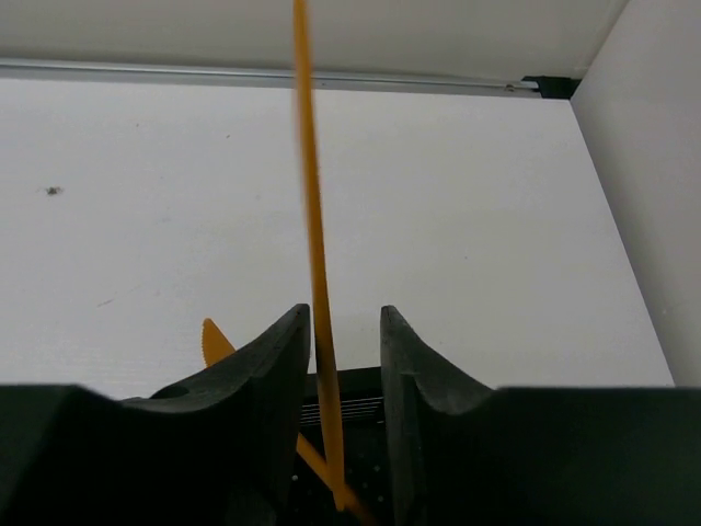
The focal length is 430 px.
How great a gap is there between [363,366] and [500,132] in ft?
0.965

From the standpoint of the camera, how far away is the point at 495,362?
0.336 meters

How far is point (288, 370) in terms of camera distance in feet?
0.325

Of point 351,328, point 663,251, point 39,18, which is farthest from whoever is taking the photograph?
point 39,18

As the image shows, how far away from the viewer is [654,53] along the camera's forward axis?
0.392 metres

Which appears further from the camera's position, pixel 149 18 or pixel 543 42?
pixel 543 42

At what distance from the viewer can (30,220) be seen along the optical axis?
0.368 m

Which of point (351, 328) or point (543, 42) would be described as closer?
point (351, 328)

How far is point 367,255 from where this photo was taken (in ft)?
1.229

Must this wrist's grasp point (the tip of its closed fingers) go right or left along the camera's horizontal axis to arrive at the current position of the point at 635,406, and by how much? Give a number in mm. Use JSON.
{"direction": "right", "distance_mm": 27}

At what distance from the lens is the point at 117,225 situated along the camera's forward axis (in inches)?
14.63

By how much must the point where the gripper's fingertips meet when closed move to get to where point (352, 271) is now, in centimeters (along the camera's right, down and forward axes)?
(-0.1, -1.0, 21.7)

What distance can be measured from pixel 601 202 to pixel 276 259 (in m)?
0.320

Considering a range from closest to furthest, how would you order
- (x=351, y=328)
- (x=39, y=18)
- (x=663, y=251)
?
1. (x=351, y=328)
2. (x=663, y=251)
3. (x=39, y=18)

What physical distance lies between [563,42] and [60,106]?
540mm

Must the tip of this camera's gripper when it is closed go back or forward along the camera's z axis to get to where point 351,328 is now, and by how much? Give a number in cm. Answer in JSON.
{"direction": "forward", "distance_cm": 19.2}

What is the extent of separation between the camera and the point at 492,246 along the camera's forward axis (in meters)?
0.388

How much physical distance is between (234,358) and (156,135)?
401mm

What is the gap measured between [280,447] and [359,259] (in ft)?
0.933

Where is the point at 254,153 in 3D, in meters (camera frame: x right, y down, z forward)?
(-0.104, -0.104, 0.421)

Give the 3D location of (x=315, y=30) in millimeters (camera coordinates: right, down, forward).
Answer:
(-48, -246, 458)

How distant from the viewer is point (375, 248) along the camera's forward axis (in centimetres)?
37.8

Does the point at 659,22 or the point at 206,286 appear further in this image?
the point at 659,22

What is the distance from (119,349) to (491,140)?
395 mm

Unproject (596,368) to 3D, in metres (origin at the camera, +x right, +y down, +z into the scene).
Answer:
(0.187, 0.086, 0.338)

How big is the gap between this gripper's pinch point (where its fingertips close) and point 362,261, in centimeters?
22.3

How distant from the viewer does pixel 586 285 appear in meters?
0.375
